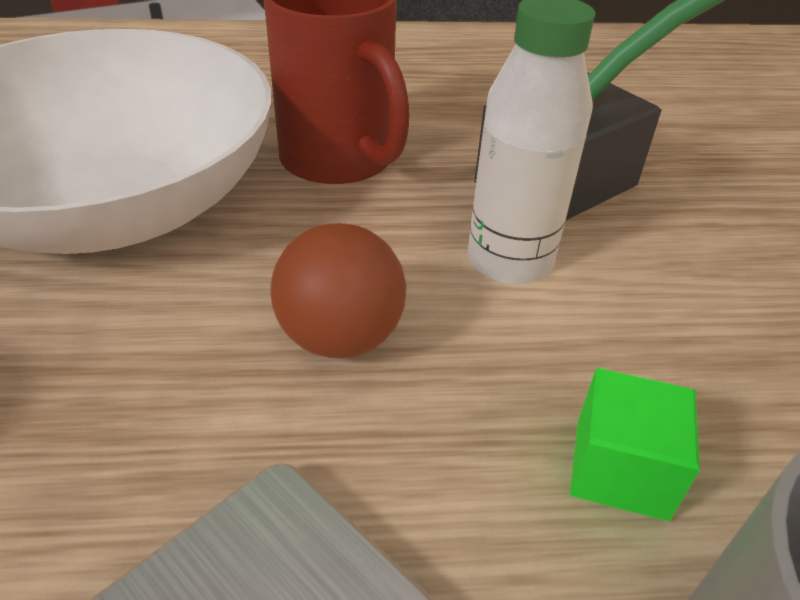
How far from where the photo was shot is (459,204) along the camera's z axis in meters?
0.386

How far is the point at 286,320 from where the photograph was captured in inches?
10.66

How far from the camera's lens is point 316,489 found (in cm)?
23.8

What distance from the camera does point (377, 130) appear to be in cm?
38.7

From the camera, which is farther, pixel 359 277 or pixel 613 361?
pixel 613 361

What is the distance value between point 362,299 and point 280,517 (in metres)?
0.084

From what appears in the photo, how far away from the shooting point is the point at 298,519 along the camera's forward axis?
0.228 m

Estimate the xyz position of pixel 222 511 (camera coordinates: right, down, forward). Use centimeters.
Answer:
(-6.0, 7.1, 22.9)

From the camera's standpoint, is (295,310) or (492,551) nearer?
(492,551)

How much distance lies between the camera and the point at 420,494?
250mm

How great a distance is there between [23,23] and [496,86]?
45.3cm

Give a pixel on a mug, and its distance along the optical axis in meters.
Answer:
(336, 87), 0.357 meters

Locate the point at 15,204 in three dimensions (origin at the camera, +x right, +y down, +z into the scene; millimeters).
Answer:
(-204, -51, 363)

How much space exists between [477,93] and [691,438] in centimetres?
32.7

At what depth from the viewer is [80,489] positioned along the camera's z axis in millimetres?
247

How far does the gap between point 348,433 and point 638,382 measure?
0.364ft

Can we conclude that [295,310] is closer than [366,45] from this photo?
Yes

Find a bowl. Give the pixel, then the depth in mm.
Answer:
[120, 135], 414 mm

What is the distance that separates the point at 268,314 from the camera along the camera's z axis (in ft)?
1.038
